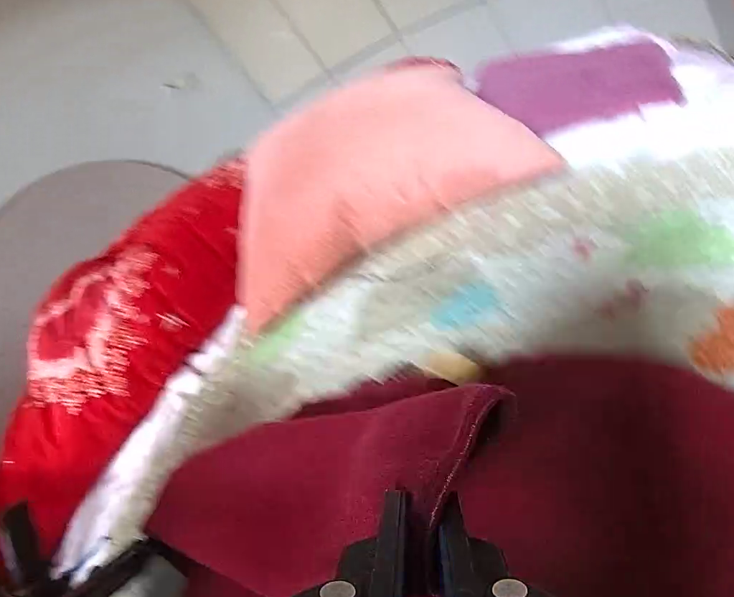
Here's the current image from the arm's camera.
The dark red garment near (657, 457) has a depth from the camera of 149 millimetres.
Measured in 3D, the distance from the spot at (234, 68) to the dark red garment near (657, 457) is 2469 millimetres.
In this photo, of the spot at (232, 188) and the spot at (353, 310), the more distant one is the spot at (232, 188).
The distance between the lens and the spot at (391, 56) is 1837 millimetres.
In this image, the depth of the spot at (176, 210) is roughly 751 millimetres.
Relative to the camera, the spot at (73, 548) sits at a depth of 501 millimetres.
